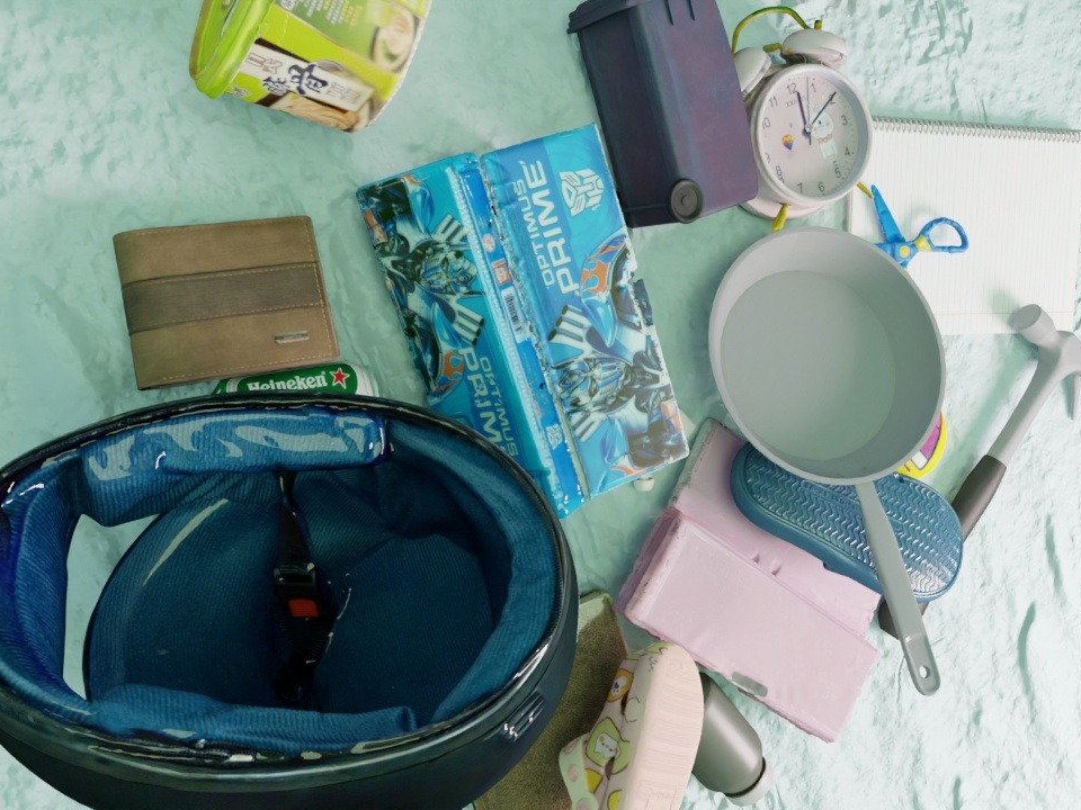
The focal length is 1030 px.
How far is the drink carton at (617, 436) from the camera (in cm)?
76.6
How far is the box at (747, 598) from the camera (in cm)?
81.3
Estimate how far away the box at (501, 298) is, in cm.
68.1
